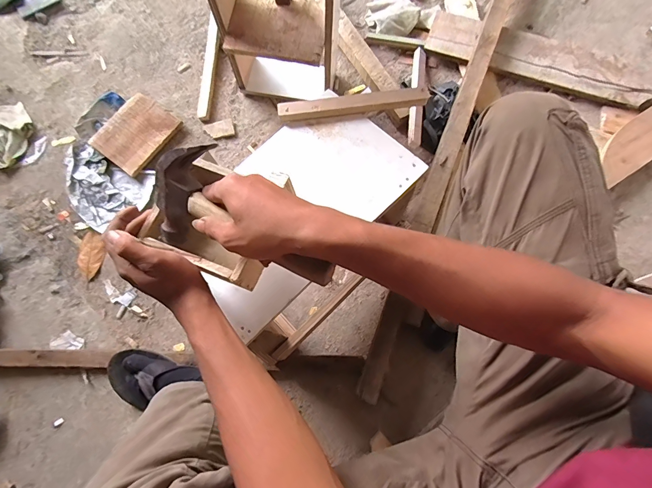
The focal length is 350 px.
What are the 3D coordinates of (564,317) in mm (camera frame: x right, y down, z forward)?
(187, 58, 274)

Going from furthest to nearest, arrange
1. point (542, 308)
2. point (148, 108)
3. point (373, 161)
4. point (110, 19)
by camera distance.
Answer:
point (110, 19), point (148, 108), point (373, 161), point (542, 308)

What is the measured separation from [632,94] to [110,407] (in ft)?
4.400

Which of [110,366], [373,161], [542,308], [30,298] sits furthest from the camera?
[30,298]

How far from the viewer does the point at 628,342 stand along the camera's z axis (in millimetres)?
246

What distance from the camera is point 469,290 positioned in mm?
288

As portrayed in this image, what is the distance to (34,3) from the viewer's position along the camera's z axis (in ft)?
3.187

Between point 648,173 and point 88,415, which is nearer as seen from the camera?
point 88,415

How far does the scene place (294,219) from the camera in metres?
0.292

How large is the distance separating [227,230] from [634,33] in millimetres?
1156

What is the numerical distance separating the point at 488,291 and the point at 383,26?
0.868 m

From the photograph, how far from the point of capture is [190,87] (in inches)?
35.67

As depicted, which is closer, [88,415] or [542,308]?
[542,308]

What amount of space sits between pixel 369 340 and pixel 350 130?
16.98 inches

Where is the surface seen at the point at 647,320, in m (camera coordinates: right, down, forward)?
(0.220, 0.053, 0.240)

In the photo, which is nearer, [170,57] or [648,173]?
[648,173]

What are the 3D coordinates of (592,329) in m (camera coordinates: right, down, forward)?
(0.203, 0.065, 0.266)

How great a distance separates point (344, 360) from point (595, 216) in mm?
508

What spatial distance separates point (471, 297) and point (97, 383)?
761mm

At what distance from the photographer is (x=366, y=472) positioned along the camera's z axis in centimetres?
38.6

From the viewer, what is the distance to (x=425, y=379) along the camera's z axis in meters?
0.738

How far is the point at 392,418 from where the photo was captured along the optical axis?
70.9 cm

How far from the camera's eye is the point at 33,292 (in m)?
0.765
